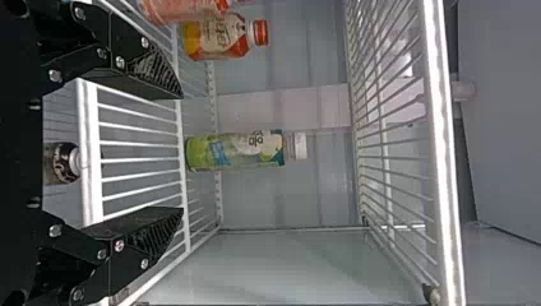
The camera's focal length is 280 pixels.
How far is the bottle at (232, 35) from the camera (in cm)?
42.3
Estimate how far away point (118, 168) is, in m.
0.577
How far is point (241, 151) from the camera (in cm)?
39.1
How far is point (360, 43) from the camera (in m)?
0.450
